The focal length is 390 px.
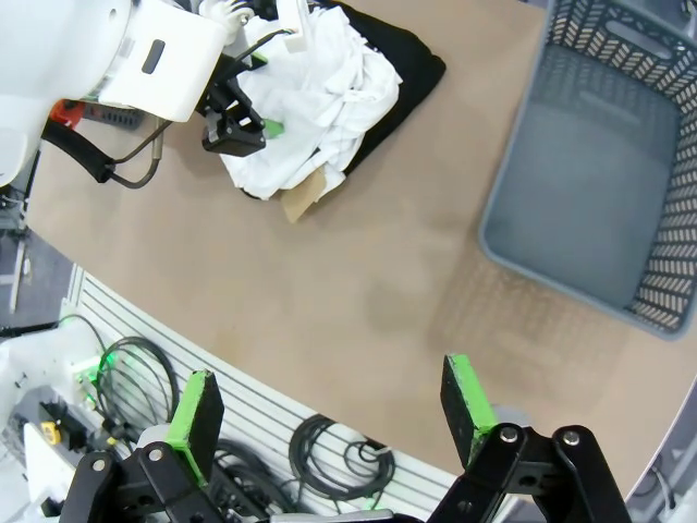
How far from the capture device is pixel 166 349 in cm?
71.8

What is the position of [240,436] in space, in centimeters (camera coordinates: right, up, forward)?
(-20.6, -31.1, 68.6)

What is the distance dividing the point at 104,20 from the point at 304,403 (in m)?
0.461

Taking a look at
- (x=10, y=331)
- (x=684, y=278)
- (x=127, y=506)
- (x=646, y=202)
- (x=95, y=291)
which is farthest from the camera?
(x=10, y=331)

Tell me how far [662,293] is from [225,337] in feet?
1.744

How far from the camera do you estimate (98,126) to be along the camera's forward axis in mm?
578

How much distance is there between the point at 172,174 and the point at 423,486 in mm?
634

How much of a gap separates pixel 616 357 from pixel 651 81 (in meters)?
0.341

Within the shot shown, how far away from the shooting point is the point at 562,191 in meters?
0.400

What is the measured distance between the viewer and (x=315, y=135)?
0.388 m

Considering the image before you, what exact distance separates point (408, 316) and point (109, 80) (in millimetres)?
378

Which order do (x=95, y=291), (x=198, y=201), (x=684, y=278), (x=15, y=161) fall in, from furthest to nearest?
(x=95, y=291) → (x=198, y=201) → (x=684, y=278) → (x=15, y=161)

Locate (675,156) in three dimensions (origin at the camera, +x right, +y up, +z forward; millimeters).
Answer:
(396, 139, 351)

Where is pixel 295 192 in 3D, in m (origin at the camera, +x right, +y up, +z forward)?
(-0.060, 0.087, 0.432)

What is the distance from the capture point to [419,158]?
44.3 centimetres

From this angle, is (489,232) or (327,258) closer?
(489,232)

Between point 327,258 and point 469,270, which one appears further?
point 327,258

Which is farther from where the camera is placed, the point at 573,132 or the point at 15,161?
the point at 573,132

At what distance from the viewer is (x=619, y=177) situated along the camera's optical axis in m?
0.379

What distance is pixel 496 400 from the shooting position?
430 mm

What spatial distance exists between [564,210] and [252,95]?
36.1 centimetres

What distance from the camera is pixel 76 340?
0.718 m

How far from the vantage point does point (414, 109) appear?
1.450ft
